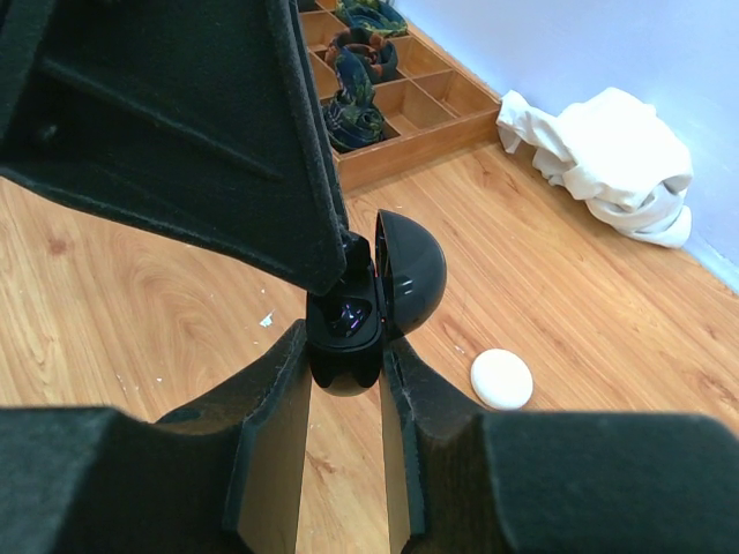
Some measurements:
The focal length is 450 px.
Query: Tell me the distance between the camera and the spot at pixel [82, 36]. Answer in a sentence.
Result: Relative to the camera, the spot at pixel [82, 36] sits at a depth of 8 cm.
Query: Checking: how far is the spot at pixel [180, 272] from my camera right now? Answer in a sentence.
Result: The spot at pixel [180, 272] is at a depth of 36 cm.
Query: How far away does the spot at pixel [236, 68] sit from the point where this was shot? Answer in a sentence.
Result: The range from the camera to the spot at pixel [236, 68] is 9 cm.
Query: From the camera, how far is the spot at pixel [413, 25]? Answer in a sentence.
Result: The spot at pixel [413, 25] appears at a camera distance of 77 cm.
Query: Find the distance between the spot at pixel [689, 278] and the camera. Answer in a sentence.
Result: Judging by eye, the spot at pixel [689, 278] is 51 cm from the camera.
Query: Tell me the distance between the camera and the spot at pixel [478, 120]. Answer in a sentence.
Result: Relative to the camera, the spot at pixel [478, 120] sits at a depth of 52 cm.
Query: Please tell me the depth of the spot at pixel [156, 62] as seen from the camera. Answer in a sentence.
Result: Judging by eye, the spot at pixel [156, 62] is 9 cm from the camera.
